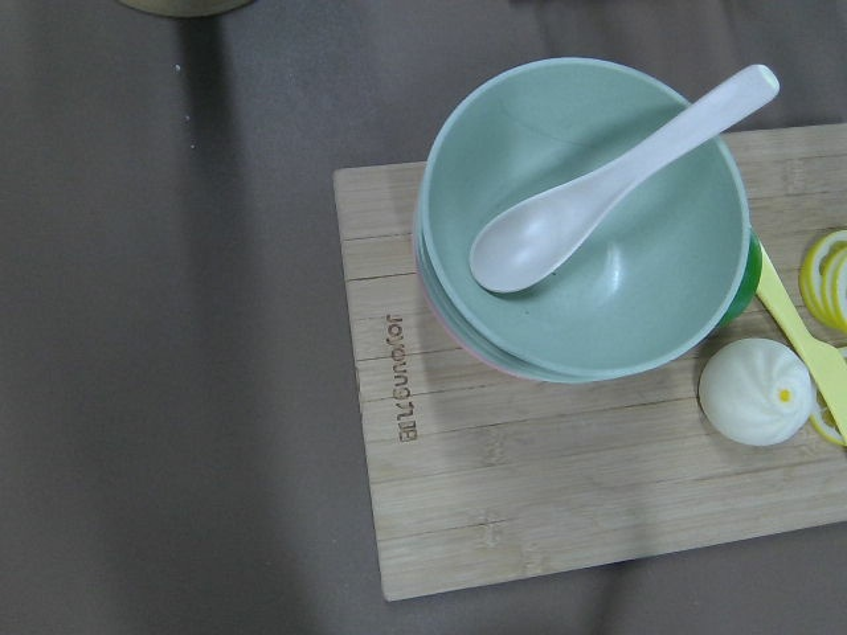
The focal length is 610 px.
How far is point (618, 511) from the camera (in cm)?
34.8
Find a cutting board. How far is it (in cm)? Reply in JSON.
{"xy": [504, 476], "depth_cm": 34.2}
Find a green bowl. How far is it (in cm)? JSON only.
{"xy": [654, 278], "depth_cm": 28.5}
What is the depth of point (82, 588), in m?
0.322
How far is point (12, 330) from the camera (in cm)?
33.0
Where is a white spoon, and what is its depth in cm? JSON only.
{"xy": [536, 234], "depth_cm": 28.3}
